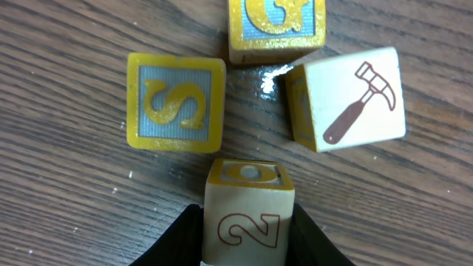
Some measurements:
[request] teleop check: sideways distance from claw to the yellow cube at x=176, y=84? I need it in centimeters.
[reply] 1.8 cm to the left
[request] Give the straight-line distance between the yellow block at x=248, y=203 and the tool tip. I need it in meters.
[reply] 0.019 m
